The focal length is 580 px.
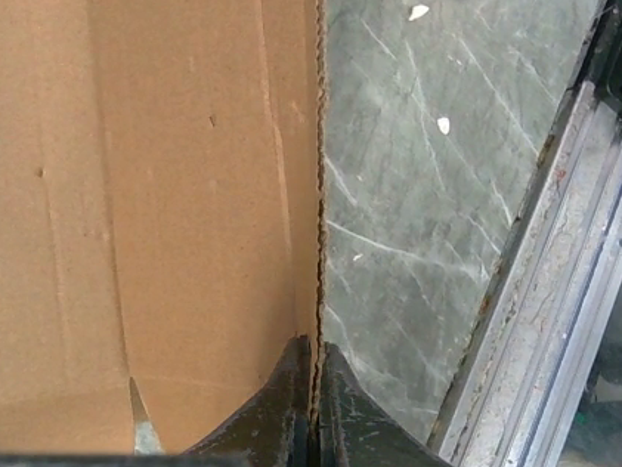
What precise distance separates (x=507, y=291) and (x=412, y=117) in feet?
0.413

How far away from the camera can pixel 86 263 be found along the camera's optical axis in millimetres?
263

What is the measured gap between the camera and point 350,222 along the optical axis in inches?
13.14

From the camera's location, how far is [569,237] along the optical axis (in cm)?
39.0

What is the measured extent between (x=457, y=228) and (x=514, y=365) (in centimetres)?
9.7

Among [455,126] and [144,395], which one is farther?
[455,126]

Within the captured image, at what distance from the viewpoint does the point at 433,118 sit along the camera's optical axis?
1.187 feet

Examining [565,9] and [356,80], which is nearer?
[356,80]

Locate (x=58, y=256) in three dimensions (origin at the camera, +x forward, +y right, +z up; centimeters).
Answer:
(26.3, -11.4, -1.1)

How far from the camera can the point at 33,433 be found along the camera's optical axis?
0.261m

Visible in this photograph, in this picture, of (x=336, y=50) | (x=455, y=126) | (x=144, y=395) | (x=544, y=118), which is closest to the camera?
(x=144, y=395)

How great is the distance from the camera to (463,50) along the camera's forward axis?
0.375 metres

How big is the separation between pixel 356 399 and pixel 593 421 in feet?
1.143

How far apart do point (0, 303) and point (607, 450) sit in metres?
0.388

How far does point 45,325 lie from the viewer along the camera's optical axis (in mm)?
263

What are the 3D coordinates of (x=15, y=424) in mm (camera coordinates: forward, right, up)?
(260, -136, -88)

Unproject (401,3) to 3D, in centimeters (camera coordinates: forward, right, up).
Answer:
(36.3, 5.5, 13.9)

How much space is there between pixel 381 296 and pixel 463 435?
0.102m

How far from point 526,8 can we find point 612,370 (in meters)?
0.256

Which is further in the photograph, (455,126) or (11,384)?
(455,126)

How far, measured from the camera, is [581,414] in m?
0.380

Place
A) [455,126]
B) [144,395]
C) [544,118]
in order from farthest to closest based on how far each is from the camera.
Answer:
[544,118], [455,126], [144,395]

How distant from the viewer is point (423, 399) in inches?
13.32
